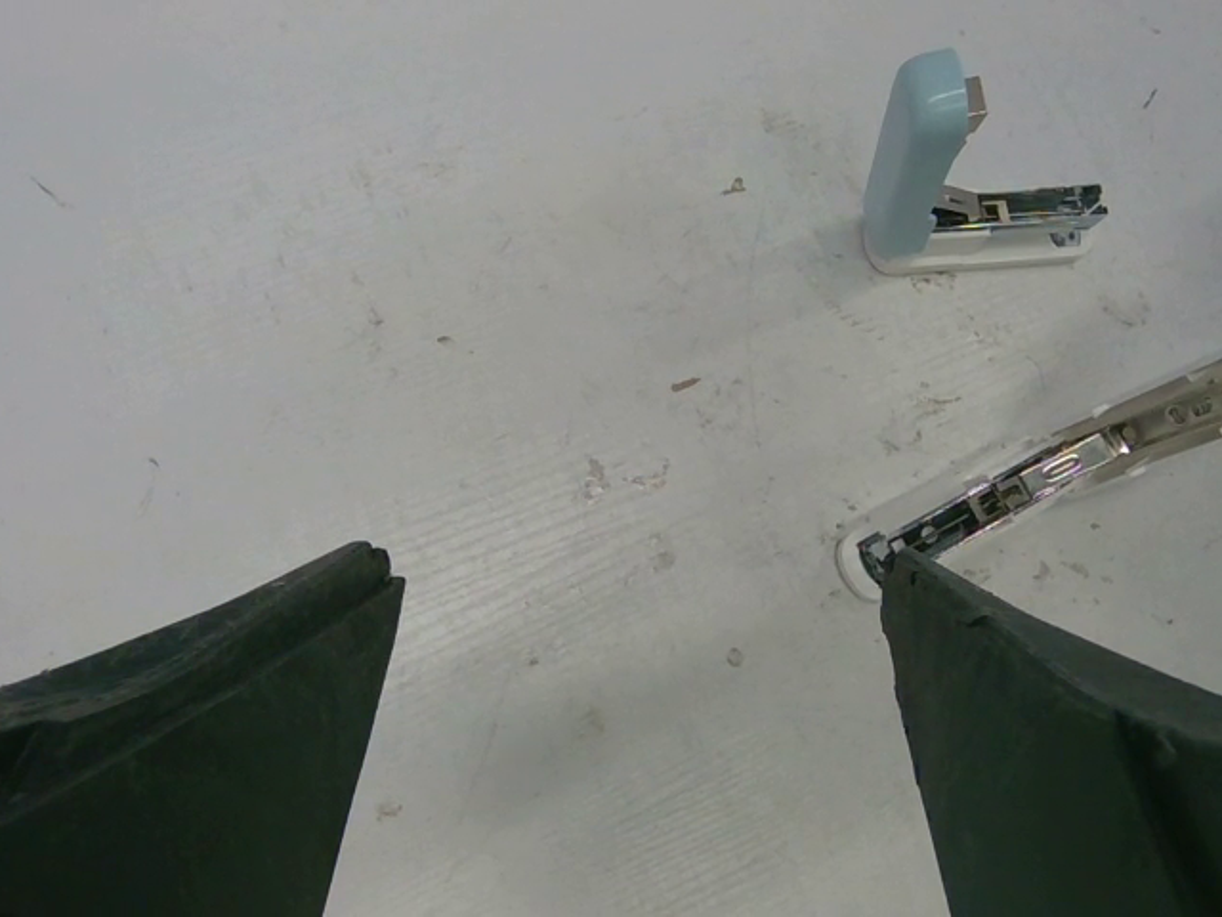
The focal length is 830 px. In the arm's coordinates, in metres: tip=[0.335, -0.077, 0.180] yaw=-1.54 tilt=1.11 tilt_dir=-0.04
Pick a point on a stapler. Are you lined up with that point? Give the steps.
Stapler: pixel (1001, 224)
Going straight down, the gripper lands at: (584, 610)
Error right in the image ≈ 0.167 m
Error up in the image ≈ 0.160 m
Image right, in the arm's axes = (cos(yaw), sin(yaw)) = (cos(-1.54), sin(-1.54)) = (0.031, -1.000)
Image up, in the arm's axes = (-sin(yaw), cos(yaw)) = (1.000, 0.031)
Move = error right · image right + error up · image up = 0.167 · (0.031, -1.000) + 0.160 · (1.000, 0.031) = (0.165, -0.162) m
Target = tip + move = (0.335, -0.077) + (0.165, -0.162) = (0.500, -0.239) m
Distance to move = √(0.165² + (-0.162)²) = 0.231 m
Lined up (within 0.02 m)? 0.231 ≥ 0.02, so no
